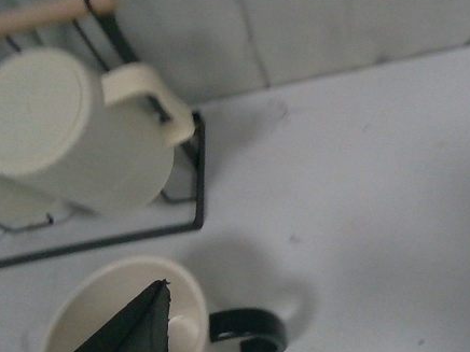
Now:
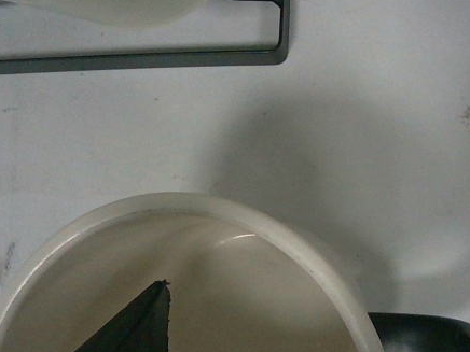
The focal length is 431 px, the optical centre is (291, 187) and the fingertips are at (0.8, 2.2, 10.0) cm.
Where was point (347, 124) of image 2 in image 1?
[233, 254]
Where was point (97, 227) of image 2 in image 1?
[109, 271]
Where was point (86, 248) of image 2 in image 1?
[102, 285]
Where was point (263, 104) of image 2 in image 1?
[190, 251]
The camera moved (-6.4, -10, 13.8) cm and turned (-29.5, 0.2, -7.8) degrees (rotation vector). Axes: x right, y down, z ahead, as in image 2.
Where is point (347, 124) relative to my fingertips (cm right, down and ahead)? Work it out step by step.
Same point in image 1: (233, 254)
Lens distortion: small
With the camera's turn undone = (233, 254) rotated by (29.5, -0.2, 7.8) degrees = (235, 16)
Disparity in x = 235 - 347 = -112 px
Pixels from centre = 235 - 291 = -56 px
Depth = (focal length * move right - pixels from centre * move ahead) / disparity = (431 * (-6.4) - (-56) * 13.8) / (-112) = (-2758.4 - (-772.8)) / (-112) = -1985.6 / (-112) = 17.7 cm
Right of the camera = (x - centre x) * depth / focal length = (347 - 291) * 17.7 / 431 = 2.3 cm
Down from the camera = (y - centre y) * depth / focal length = (124 - 187) * 17.7 / 431 = -2.6 cm
Offset = (right, down, depth) - fingertips = (2.3, -2.6, 17.7) - (0.8, 2.2, 10.0) = (1.5, -4.8, 7.7) cm
If I closed now, would that point be between the fingertips? no
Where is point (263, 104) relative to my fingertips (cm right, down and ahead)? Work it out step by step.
Same point in image 1: (190, 251)
Lens distortion: small
With the camera's turn undone = (190, 251) rotated by (29.5, -0.2, 7.8) degrees = (189, 6)
Disparity in y = 6 - 104 = -98 px
Pixels from centre = 6 - 187 = -181 px
Depth = (focal length * move down - pixels from centre * move ahead) / disparity = (431 * (-10) - (-181) * 13.8) / (-98) = (-4310 - (-2497.8)) / (-98) = -1812.2 / (-98) = 18.5 cm
Right of the camera = (x - centre x) * depth / focal length = (263 - 291) * 18.5 / 431 = -1.2 cm
Down from the camera = (y - centre y) * depth / focal length = (104 - 187) * 18.5 / 431 = -3.6 cm
Offset = (right, down, depth) - fingertips = (-1.2, -3.6, 18.5) - (0.8, 2.2, 10.0) = (-2.0, -5.8, 8.5) cm
If I closed now, would that point be between the fingertips? no
